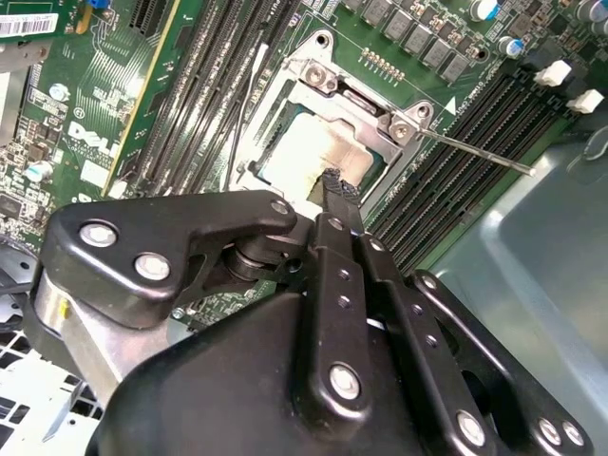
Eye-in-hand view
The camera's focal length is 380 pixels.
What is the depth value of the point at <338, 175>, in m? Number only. 0.167
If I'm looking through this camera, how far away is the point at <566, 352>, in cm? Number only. 13.1
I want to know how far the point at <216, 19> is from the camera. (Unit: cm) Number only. 15.5
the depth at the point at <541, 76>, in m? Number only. 0.153
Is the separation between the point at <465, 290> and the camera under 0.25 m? yes
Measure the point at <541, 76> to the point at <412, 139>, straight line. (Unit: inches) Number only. 2.2
